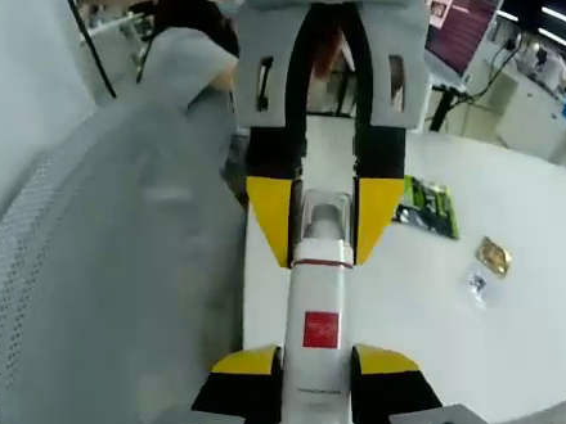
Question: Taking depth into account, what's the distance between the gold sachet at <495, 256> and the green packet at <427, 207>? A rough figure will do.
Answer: 14 cm

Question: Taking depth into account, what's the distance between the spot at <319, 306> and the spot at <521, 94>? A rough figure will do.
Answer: 314 cm

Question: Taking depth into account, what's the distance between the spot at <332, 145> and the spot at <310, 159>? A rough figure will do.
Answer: 6 cm

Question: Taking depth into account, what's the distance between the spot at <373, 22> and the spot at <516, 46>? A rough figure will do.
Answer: 539 cm

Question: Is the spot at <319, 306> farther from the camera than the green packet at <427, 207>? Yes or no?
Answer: no

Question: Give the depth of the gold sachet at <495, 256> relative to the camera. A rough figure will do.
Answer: 32 cm

